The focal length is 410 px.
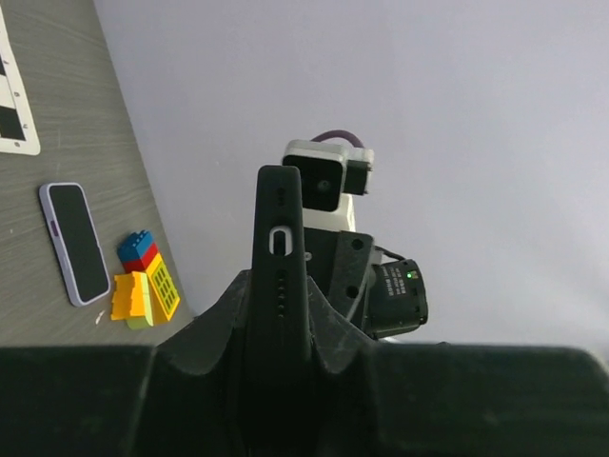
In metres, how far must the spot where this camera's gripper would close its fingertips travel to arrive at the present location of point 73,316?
0.425

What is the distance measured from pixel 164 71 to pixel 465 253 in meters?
0.677

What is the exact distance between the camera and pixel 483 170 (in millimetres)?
793

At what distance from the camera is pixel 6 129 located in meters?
0.427

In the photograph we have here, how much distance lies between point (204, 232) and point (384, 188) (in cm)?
36.6

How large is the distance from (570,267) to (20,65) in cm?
97.6

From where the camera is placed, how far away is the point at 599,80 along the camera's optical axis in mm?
759

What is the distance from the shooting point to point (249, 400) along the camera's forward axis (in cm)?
7.6

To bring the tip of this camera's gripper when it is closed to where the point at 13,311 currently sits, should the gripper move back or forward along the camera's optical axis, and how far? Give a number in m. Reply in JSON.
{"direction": "forward", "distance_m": 0.237}

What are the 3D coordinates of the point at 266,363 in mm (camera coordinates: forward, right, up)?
(79, -7, -26)

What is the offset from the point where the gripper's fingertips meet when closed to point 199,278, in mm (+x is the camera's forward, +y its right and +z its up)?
(690, -206, -85)

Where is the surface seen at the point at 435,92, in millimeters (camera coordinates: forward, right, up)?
(762, 237, 247)

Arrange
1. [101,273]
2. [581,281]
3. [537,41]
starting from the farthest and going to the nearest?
[581,281]
[537,41]
[101,273]

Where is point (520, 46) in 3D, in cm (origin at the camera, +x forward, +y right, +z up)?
(74.6, 38.0, 32.2)

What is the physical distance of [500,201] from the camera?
0.805m

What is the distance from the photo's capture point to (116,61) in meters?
0.745

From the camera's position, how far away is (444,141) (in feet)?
2.563

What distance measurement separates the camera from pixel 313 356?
0.076 meters

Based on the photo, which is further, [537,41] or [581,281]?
[581,281]

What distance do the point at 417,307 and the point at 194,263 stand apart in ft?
1.939

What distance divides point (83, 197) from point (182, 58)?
14.12 inches

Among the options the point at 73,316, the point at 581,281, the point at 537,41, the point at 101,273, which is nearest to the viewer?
the point at 73,316

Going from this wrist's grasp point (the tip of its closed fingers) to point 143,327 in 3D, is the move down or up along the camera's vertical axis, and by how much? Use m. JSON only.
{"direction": "down", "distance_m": 0.127}

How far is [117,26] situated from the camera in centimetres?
73.4

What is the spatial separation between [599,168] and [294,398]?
2.993 feet

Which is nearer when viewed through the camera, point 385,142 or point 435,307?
point 385,142

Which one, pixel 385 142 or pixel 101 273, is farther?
pixel 385 142
